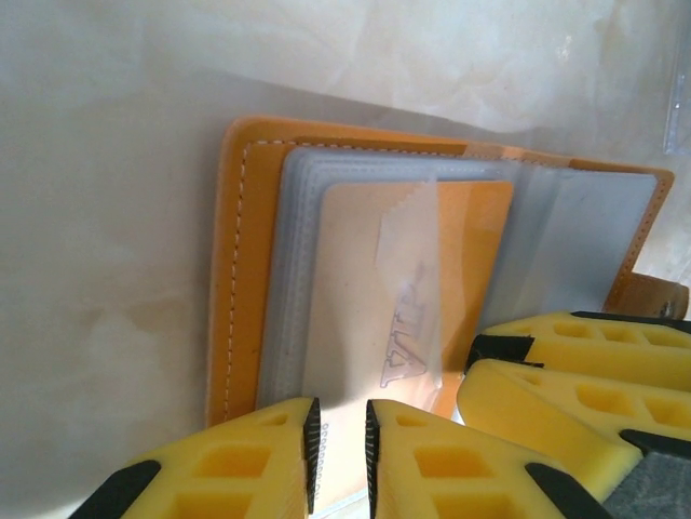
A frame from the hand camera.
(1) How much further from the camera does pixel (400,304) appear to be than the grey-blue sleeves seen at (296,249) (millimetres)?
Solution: About 20 mm
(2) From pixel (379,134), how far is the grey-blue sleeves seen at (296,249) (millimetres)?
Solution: About 28 mm
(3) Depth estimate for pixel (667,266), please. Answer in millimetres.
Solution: About 246 mm
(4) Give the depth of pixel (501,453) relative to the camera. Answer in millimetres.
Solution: About 66 mm
